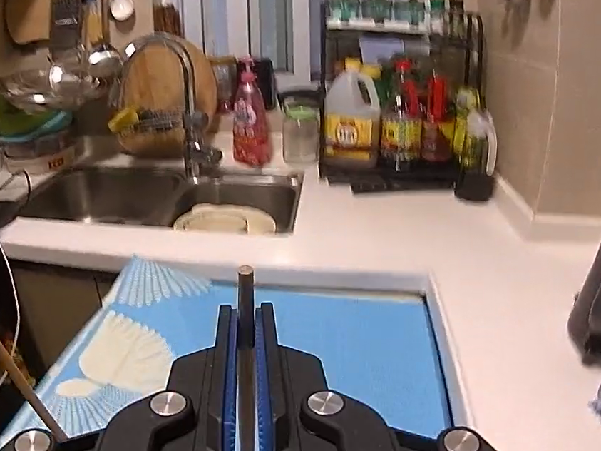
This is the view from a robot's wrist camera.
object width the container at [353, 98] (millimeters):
130
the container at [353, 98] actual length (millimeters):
255
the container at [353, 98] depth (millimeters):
964
